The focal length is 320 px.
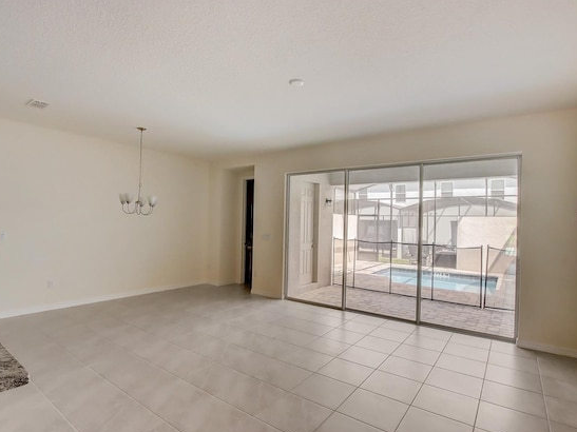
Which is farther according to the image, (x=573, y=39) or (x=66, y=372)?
(x=66, y=372)

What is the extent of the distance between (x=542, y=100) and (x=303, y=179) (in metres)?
3.68

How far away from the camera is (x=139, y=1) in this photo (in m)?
1.96

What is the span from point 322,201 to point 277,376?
3.70m

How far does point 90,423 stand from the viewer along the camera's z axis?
220 cm

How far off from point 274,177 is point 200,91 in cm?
302

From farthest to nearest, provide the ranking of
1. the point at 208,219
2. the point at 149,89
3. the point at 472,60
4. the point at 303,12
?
the point at 208,219, the point at 149,89, the point at 472,60, the point at 303,12

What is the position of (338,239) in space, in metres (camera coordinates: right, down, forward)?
(0.86, 0.42, 5.64)

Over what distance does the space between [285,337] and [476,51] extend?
3.48 meters

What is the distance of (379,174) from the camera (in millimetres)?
5117

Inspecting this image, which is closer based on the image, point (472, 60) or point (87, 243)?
point (472, 60)

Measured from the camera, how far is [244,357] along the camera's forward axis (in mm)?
3340

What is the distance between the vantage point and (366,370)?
124 inches

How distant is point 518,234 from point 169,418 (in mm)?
4221

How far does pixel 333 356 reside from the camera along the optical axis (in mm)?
3448

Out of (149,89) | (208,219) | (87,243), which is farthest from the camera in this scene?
(208,219)

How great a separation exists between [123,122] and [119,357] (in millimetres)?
3022

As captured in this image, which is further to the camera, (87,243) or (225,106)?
(87,243)

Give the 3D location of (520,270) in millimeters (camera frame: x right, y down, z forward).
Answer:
(2792, 655, 3938)

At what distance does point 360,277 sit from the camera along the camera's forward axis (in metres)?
5.44

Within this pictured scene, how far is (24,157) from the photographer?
454 centimetres

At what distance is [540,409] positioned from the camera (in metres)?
2.58

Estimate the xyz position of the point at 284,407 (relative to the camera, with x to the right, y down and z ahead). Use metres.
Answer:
(-0.04, 1.48, 2.48)
